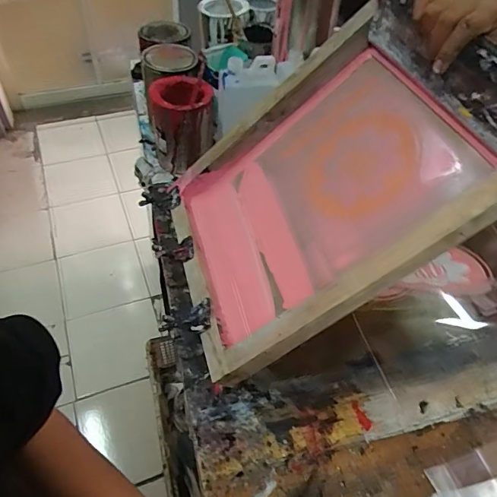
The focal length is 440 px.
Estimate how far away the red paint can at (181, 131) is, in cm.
82.9
